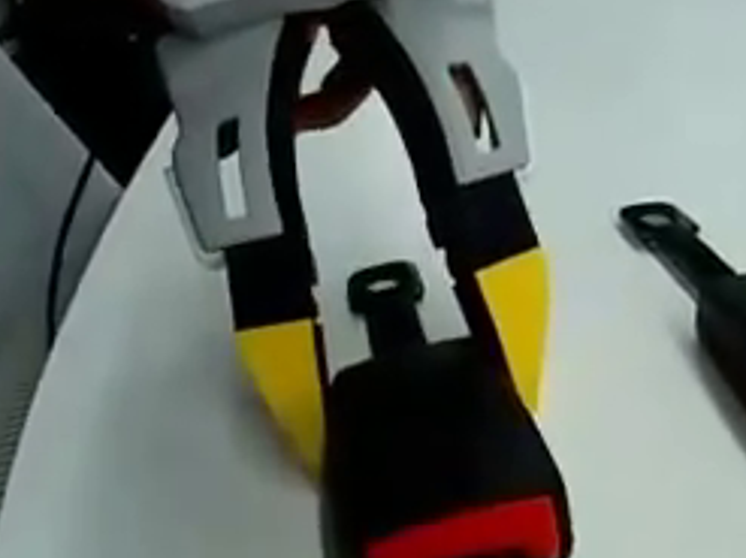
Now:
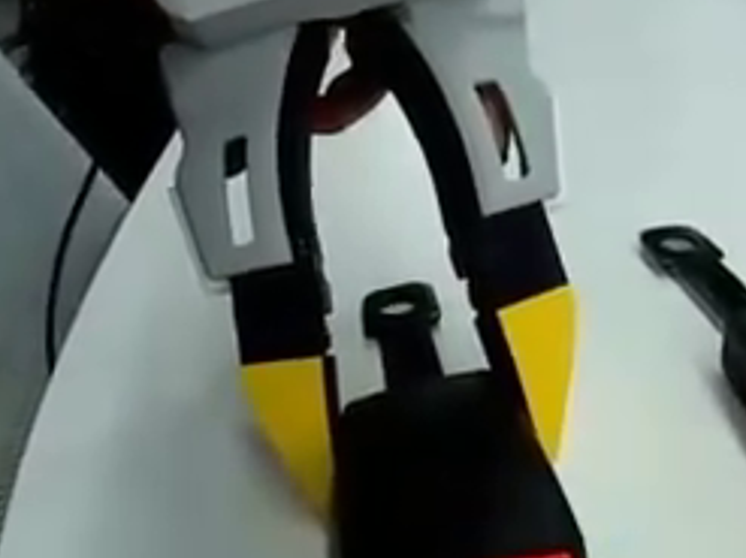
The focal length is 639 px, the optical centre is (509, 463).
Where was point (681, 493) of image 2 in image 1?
[656, 448]
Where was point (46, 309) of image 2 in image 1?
[47, 290]
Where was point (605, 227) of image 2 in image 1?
[584, 205]
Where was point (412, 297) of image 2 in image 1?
[395, 274]
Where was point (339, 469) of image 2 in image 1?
[330, 430]
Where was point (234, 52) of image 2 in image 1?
[225, 41]
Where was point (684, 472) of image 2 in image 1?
[659, 429]
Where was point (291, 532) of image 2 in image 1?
[284, 489]
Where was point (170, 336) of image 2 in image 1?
[165, 312]
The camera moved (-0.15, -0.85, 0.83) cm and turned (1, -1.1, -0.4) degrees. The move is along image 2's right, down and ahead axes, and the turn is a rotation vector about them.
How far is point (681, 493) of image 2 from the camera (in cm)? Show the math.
Match in image 1: (656, 448)
Lens distortion: small
Without the rotation = (656, 448) rotated by (-1, 1.1, 0.4) degrees = (669, 460)
Parallax in y = 460 - 493 = -33 px
Pixels from centre = 460 - 463 = -3 px
Depth = (focal length · move down - pixels from centre · move ahead) / parallax = (639 · (-0.85) - (-3) · 0.83) / (-33) = (-543.15 - (-2.49)) / (-33) = -540.66 / (-33) = 16.4 cm
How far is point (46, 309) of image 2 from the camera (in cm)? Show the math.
Match in image 1: (47, 290)
Lens distortion: too large to triangulate
Depth ≈ 30.8 cm
